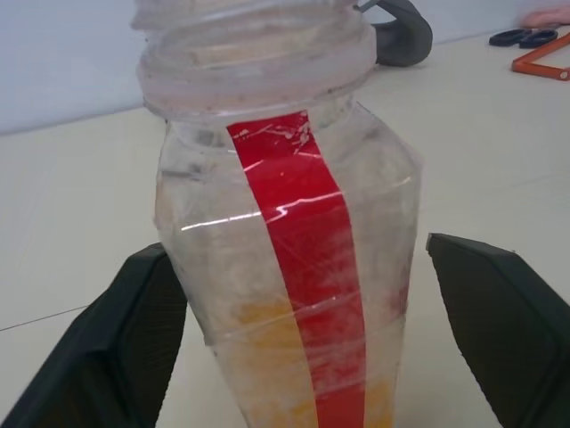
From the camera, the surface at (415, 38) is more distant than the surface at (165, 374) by 14.9 inches.
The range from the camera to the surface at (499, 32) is 23.2 inches.
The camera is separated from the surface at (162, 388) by 2.8 inches.
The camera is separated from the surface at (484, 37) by 22.7 inches.
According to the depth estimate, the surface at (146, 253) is 3.0 inches from the camera.
